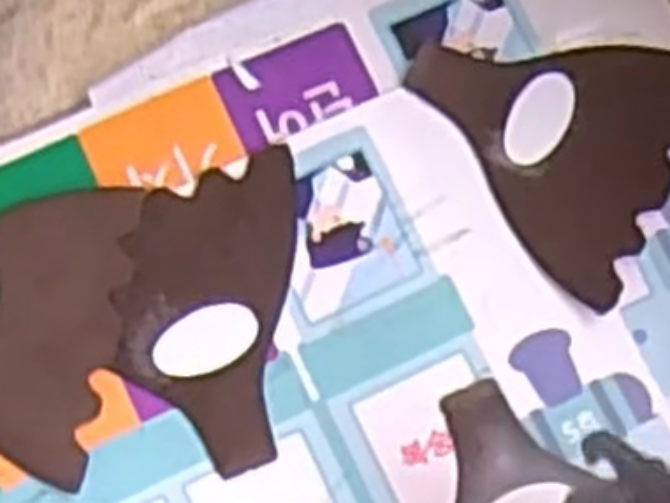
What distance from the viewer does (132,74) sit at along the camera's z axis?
625mm

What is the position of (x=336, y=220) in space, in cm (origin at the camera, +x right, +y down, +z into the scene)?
(0.1, -1.5, 61.3)

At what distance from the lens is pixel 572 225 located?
611mm

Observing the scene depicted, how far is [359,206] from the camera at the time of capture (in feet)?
2.015

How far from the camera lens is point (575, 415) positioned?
59.7 centimetres

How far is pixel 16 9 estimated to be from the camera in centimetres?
64.1

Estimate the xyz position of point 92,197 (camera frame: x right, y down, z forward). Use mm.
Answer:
(-114, -25, 608)

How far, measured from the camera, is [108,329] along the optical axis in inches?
23.44

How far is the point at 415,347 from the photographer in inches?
23.85

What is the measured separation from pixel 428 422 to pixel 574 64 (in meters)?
0.189

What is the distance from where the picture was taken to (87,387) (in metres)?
0.590

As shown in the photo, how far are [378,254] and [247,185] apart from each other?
0.230ft

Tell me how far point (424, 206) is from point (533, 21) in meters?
0.108

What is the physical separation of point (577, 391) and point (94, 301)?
0.229m

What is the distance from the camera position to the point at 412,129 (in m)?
0.621

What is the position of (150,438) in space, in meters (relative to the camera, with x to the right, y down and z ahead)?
(-0.085, 0.086, 0.591)

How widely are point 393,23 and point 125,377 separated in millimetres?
214

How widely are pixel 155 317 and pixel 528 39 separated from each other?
22.5cm
